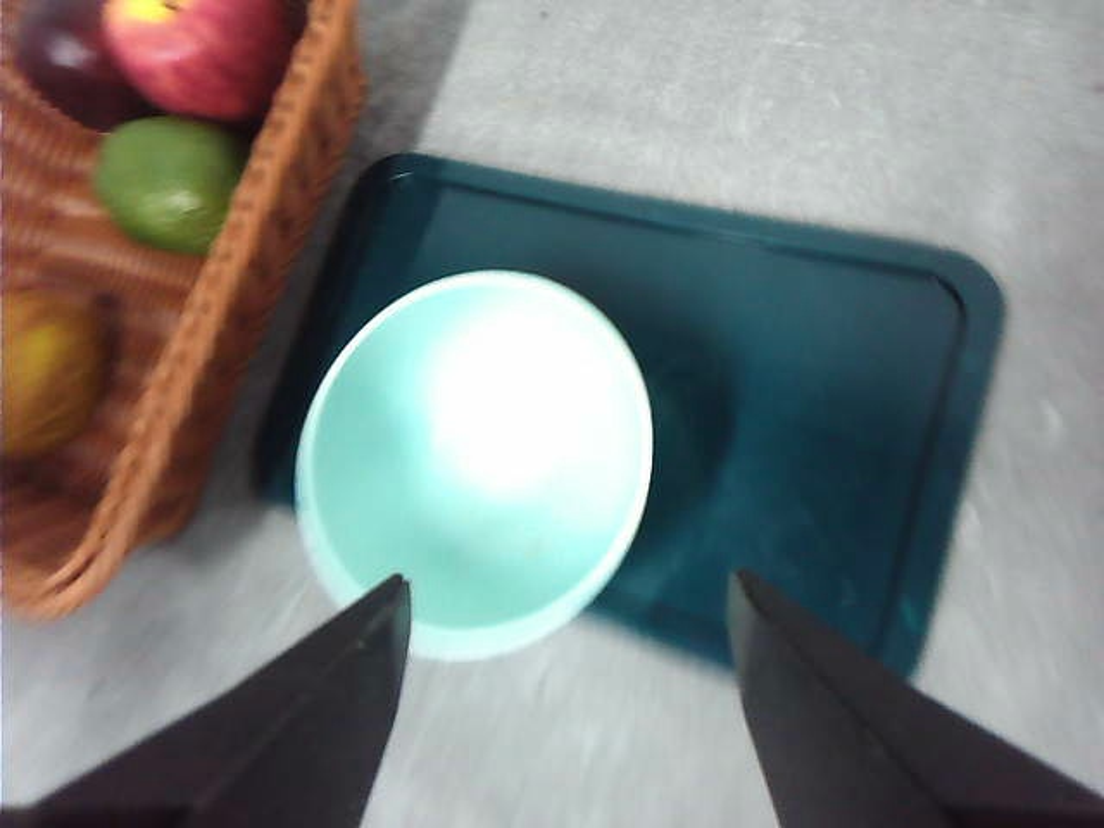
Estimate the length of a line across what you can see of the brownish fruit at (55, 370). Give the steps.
Physical size ~ 6.6 cm
Edge pixels: (54, 449), (56, 294)
Apparent size = sqrt((56 - 54)**2 + (449 - 294)**2) = 155 px
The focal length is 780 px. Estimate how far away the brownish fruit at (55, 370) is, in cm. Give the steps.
Distance from the camera = focal length * physical size / apparent size = 780 * 6.6 / 155 = 33.2 cm
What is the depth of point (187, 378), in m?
0.28
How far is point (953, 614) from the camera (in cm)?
25.7
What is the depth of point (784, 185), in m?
0.30
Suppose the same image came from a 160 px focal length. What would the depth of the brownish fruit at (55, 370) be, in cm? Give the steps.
Distance from the camera = focal length * physical size / apparent size = 160 * 6.6 / 155 = 6.8 cm
